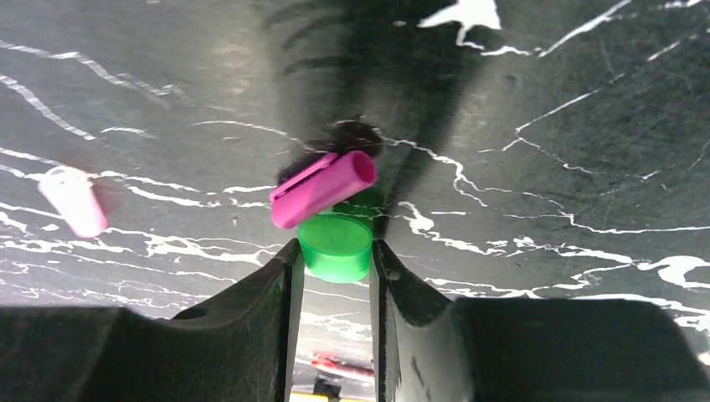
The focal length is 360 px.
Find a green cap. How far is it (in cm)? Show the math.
Position in the image: (333, 236)
Edges: (301, 248), (371, 248)
Apparent size = 371 - 301 = 70 px
Physical size: about 2.5 cm
Distance from the camera = focal length * physical size / apparent size = 360 * 2.5 / 70 = 12.9 cm
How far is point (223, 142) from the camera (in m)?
0.11
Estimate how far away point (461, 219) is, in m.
0.13
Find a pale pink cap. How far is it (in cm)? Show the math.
Position in the image: (65, 183)
Edges: (60, 214), (90, 189)
Apparent size = sqrt((90 - 60)^2 + (214 - 189)^2) = 39 px
Physical size: about 1.4 cm
Distance from the camera = focal length * physical size / apparent size = 360 * 1.4 / 39 = 12.9 cm
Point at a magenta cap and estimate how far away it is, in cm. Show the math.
Position in the image: (336, 177)
Edges: (309, 165), (330, 206)
Apparent size = sqrt((330 - 309)^2 + (206 - 165)^2) = 46 px
Physical size: about 1.4 cm
Distance from the camera = focal length * physical size / apparent size = 360 * 1.4 / 46 = 11.0 cm
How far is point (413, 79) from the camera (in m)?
0.08
